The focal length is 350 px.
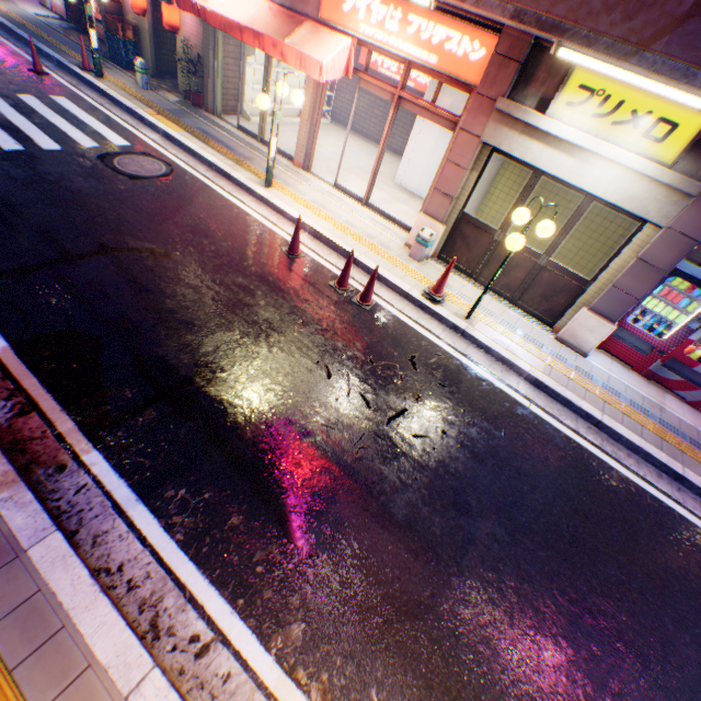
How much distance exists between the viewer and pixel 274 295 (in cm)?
627

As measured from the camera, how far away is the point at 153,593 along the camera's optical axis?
3.01 metres

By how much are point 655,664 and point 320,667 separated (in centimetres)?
367

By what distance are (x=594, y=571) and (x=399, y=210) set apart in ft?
29.9

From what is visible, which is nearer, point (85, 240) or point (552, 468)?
point (552, 468)

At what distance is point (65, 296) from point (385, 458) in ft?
16.4

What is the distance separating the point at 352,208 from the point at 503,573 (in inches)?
330

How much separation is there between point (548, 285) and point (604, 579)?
17.3ft

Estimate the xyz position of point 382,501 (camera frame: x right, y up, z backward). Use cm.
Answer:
(38, -179, -417)

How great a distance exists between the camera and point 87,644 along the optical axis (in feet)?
8.40

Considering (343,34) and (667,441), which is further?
(343,34)

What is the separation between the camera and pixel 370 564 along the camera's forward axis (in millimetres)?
3654

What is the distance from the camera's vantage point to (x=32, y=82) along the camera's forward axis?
975cm

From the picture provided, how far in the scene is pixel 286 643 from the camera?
304cm

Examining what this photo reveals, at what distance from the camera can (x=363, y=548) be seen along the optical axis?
3744 millimetres

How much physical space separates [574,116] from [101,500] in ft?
27.8

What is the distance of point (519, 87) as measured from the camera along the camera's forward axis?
20.3 ft

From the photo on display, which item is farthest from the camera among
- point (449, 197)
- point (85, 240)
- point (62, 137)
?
point (62, 137)

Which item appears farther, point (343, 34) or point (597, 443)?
point (343, 34)

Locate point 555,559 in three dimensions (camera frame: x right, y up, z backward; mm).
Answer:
(2502, -2542, -4270)

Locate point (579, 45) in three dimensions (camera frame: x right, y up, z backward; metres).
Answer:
(3.14, 4.18, -4.80)

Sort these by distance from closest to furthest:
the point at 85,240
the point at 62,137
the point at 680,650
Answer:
the point at 680,650 < the point at 85,240 < the point at 62,137

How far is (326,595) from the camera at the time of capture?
3.36 metres
